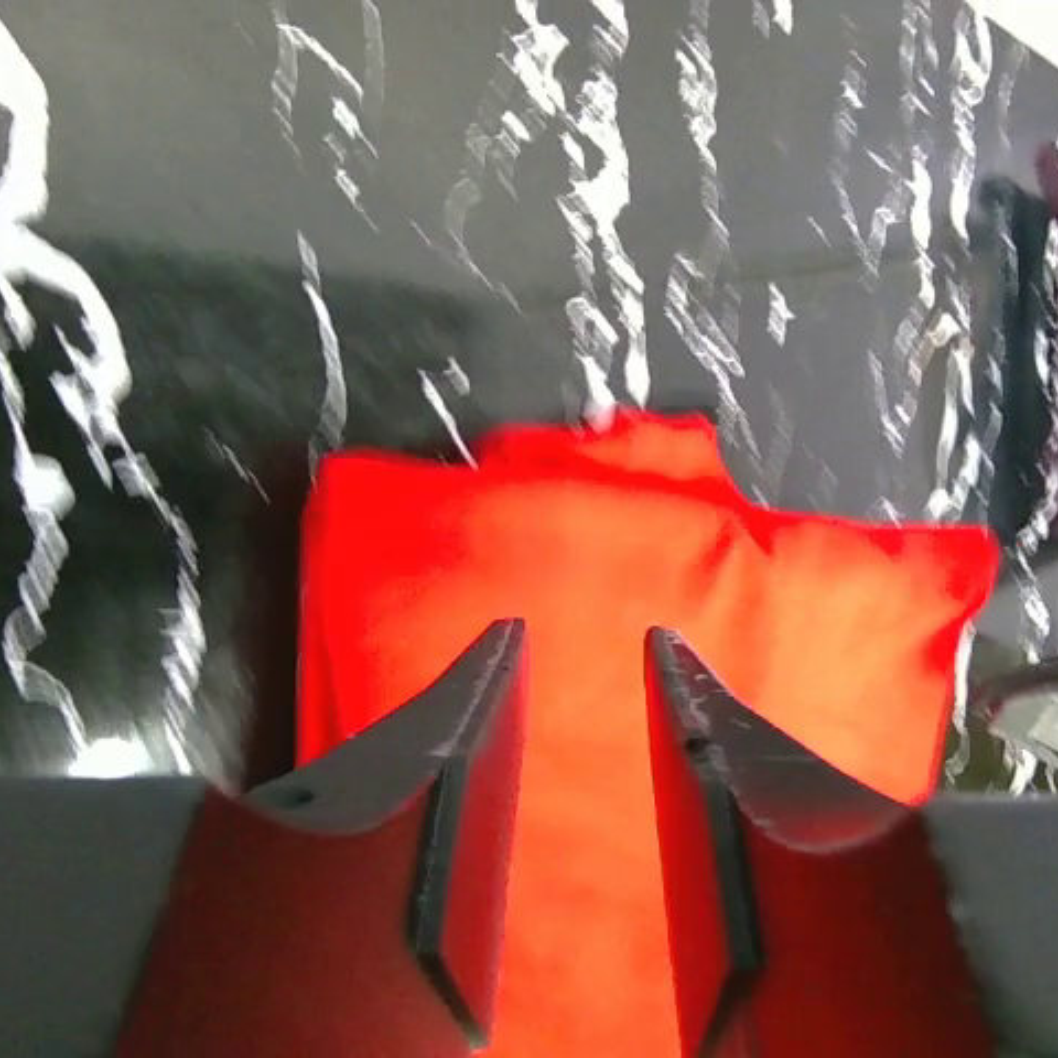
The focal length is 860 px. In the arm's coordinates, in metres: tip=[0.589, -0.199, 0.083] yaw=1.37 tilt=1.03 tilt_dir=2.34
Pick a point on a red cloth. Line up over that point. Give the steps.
Red cloth: pixel (600, 538)
Where the gripper would land: (445, 614)
Error right in the picture ~ 0.040 m
Error up in the picture ~ 0.014 m
Picture right, in the arm's axes = (cos(yaw), sin(yaw)) = (cos(1.37), sin(1.37)) = (0.199, 0.980)
Picture up, in the arm's axes = (-sin(yaw), cos(yaw)) = (-0.980, 0.199)
Move = error right * picture right + error up * picture up = 0.040 * (0.199, 0.980) + 0.014 * (-0.980, 0.199) = (-0.006, 0.042) m
New position = tip + move = (0.589, -0.199) + (-0.006, 0.042) = (0.583, -0.157) m
Length of the move = sqrt((-0.006)**2 + 0.042**2) = 0.042 m
Lined up to begin with (within 0.02 m)? 0.042 >= 0.02, so no
